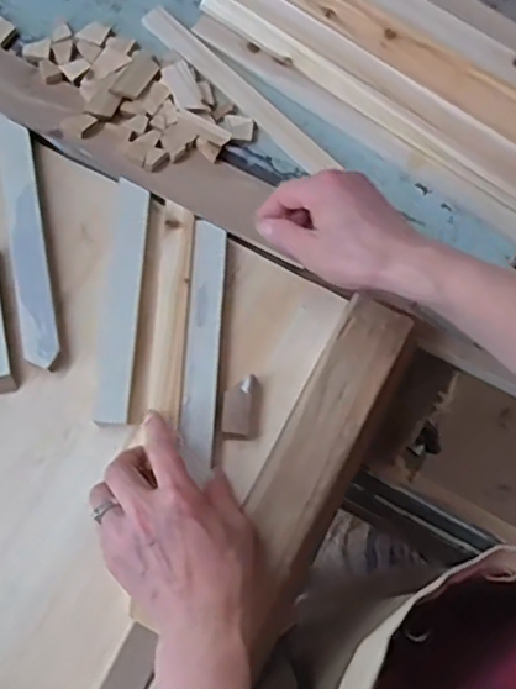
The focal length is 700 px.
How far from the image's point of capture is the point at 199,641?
0.457 m

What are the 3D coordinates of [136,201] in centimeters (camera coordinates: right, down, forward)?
(-11.0, -12.8, 62.4)

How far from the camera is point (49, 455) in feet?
1.911

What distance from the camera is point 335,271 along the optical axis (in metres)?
0.507

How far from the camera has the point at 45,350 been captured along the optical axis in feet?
1.931

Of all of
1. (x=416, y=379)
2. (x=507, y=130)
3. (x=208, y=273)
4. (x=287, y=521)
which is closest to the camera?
(x=287, y=521)

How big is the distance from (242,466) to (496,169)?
1.227 feet

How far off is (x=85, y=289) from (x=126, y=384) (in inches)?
3.72

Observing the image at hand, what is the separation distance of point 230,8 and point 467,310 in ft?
1.425

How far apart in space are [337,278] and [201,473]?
0.192 m

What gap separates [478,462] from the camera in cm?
142.5

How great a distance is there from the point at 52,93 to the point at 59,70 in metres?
0.036

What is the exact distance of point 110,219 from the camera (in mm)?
624

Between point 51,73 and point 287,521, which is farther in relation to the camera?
point 51,73

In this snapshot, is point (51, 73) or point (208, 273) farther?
point (51, 73)

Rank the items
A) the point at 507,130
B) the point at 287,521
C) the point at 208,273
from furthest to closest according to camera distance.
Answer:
the point at 507,130 > the point at 208,273 > the point at 287,521

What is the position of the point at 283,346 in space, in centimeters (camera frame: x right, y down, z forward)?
(2.2, 0.1, 62.0)

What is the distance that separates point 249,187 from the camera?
2.250 feet

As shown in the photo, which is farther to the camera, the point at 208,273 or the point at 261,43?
the point at 261,43

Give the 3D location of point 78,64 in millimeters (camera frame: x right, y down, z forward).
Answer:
(-184, -285, 700)

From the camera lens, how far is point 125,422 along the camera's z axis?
584 mm

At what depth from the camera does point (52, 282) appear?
2.006ft

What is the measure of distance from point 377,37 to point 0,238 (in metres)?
0.409
